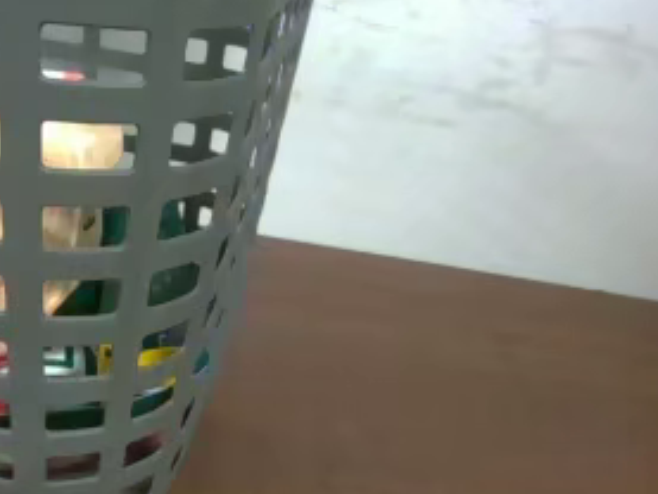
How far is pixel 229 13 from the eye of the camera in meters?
0.188

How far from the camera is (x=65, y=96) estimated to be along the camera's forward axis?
0.586 feet

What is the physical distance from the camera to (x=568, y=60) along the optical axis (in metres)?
0.583

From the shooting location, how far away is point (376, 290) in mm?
579

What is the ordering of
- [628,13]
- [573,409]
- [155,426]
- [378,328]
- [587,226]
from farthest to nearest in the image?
[587,226], [628,13], [378,328], [573,409], [155,426]

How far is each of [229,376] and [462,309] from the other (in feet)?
0.674

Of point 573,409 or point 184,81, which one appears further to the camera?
point 573,409

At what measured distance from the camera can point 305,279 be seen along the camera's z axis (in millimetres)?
575

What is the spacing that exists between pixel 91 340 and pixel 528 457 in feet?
0.928

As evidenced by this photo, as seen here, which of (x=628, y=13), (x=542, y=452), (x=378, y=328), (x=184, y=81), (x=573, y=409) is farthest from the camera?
(x=628, y=13)

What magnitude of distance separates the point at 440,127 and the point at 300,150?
0.108 m

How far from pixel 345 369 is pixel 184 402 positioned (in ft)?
0.693

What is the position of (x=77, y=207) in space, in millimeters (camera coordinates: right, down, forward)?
(-66, -10, 198)

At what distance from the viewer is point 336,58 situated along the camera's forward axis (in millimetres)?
584

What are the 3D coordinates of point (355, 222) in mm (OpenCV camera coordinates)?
(19, -19, 635)

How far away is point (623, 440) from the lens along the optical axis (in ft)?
1.495

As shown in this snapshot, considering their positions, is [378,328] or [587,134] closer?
[378,328]

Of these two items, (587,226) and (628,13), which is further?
(587,226)

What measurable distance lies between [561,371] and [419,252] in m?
0.168

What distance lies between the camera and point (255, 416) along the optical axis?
410mm

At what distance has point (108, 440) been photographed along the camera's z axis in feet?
0.802

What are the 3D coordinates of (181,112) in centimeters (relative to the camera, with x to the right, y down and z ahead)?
(-3.7, -3.4, 19.4)

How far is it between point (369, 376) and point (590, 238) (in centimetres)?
26.0
